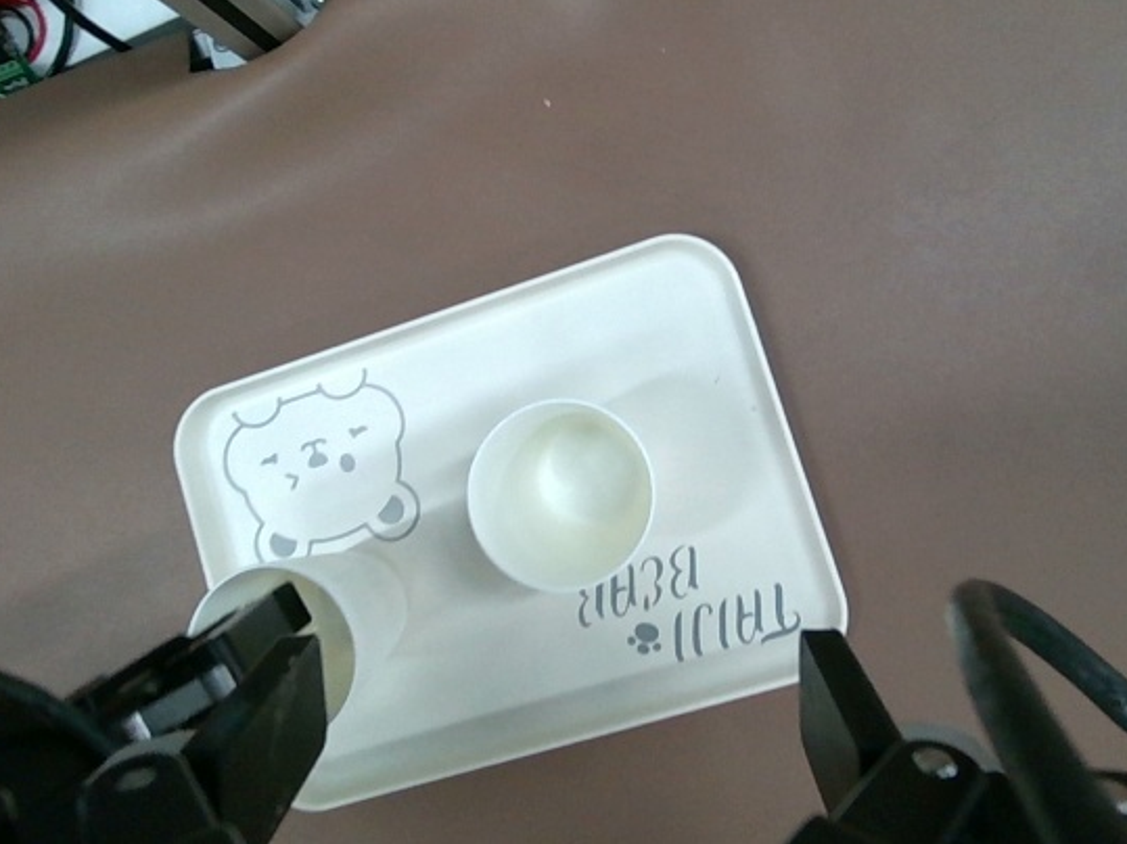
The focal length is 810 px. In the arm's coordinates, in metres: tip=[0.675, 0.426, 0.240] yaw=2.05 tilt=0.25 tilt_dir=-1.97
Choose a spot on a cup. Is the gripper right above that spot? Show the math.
Cup: pixel (559, 473)
Spot straight below the gripper: (648, 526)
Offset right in the image ~ -0.053 m
Offset up in the image ~ 0.016 m
Image right, in the arm's axes = (cos(yaw), sin(yaw)) = (cos(2.05), sin(2.05)) = (-0.461, 0.887)
Image up, in the arm's axes = (-sin(yaw), cos(yaw)) = (-0.887, -0.461)
Move = offset right * image right + offset up * image up = -0.053 * (-0.461, 0.887) + 0.016 * (-0.887, -0.461) = (0.010, -0.054) m
Target = tip + move = (0.675, 0.426) + (0.010, -0.054) = (0.685, 0.372) m
Distance to move = sqrt(0.010**2 + (-0.054)**2) = 0.055 m
Lined up (within 0.02 m)? 0.055 >= 0.02, so no
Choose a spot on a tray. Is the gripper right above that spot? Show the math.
Tray: pixel (509, 671)
Spot straight below the gripper: (648, 526)
Offset right in the image ~ -0.080 m
Offset up in the image ~ -0.082 m
Image right, in the arm's axes = (cos(yaw), sin(yaw)) = (cos(2.05), sin(2.05)) = (-0.461, 0.887)
Image up, in the arm's axes = (-sin(yaw), cos(yaw)) = (-0.887, -0.461)
Move = offset right * image right + offset up * image up = -0.080 * (-0.461, 0.887) + (-0.082) * (-0.887, -0.461) = (0.110, -0.033) m
Target = tip + move = (0.675, 0.426) + (0.110, -0.033) = (0.785, 0.393) m
Distance to move = sqrt(0.110**2 + (-0.033)**2) = 0.115 m
Lined up (within 0.02 m)? 0.115 >= 0.02, so no
